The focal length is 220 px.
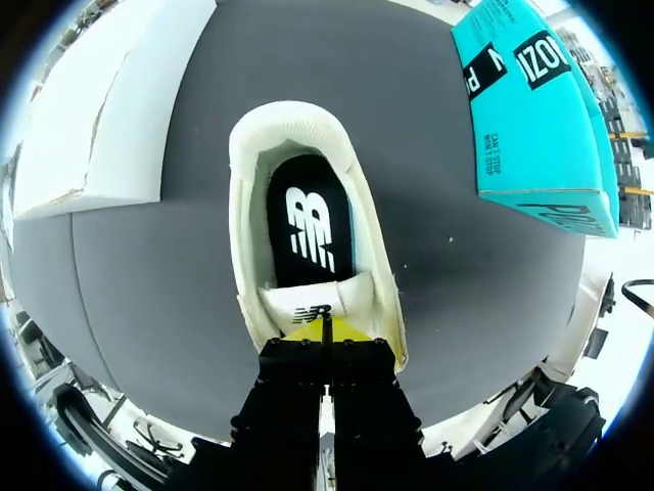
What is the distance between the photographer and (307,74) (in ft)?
0.538

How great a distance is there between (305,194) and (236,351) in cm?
17.5

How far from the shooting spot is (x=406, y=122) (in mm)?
182

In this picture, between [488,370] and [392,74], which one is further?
[488,370]

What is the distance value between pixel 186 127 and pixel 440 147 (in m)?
0.259

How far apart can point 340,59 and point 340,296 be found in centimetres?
22.2

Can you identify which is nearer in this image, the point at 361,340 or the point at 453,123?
the point at 361,340

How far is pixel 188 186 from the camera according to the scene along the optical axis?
0.165 m

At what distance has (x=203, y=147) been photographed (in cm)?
16.2

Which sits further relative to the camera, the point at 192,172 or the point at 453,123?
the point at 453,123

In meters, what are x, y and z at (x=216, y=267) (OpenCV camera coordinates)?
(-0.103, 0.024, 0.179)

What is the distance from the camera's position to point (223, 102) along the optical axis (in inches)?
6.22

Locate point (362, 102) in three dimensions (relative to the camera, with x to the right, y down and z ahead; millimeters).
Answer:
(32, -132, 175)

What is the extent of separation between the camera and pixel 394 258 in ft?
0.649

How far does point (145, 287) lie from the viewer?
0.170 m

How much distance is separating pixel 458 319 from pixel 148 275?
36.0cm

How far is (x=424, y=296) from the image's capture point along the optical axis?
20.8cm

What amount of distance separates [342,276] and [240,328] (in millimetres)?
121

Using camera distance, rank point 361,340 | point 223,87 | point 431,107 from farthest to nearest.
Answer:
point 431,107
point 223,87
point 361,340

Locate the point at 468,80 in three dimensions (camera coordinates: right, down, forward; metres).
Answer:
(0.179, -0.207, 0.175)

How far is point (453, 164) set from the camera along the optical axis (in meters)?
0.194

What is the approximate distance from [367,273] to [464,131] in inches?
8.44

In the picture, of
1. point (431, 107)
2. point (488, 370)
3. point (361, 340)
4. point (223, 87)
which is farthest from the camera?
point (488, 370)
